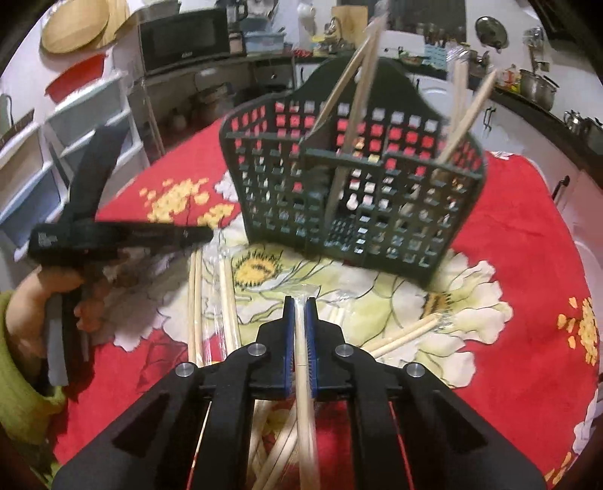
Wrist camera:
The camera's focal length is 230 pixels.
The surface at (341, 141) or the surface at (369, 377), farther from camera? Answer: the surface at (341, 141)
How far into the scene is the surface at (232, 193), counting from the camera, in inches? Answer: 10.7 inches
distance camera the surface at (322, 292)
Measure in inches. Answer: 6.7 inches
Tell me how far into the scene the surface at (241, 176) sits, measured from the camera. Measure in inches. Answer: 6.7 inches
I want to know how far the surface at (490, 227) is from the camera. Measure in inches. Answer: 8.0 inches
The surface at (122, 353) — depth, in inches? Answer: 5.3 inches
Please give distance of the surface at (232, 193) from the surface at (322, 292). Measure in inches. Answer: 6.9 inches
